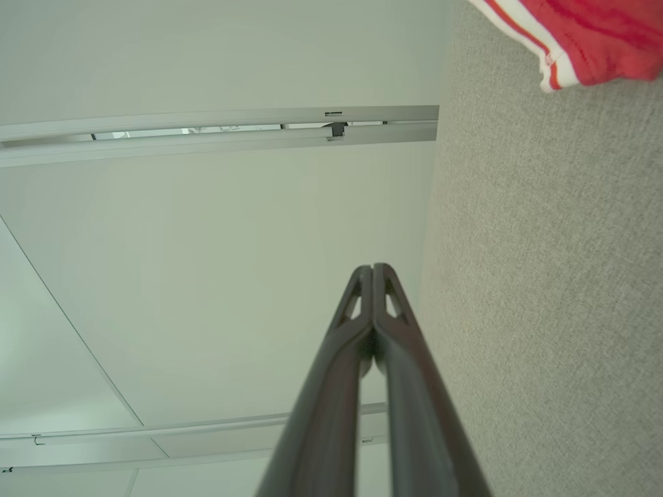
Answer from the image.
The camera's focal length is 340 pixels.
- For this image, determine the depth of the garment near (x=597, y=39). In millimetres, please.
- approximately 119 mm
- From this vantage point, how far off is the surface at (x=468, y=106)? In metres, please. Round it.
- approximately 0.29 m
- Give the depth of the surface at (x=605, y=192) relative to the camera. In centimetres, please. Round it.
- approximately 15 cm
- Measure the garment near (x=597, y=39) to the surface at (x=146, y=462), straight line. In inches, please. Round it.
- approximately 64 in
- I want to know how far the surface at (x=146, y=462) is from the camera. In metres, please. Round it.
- approximately 1.27 m
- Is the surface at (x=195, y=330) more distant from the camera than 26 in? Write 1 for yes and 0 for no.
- 1
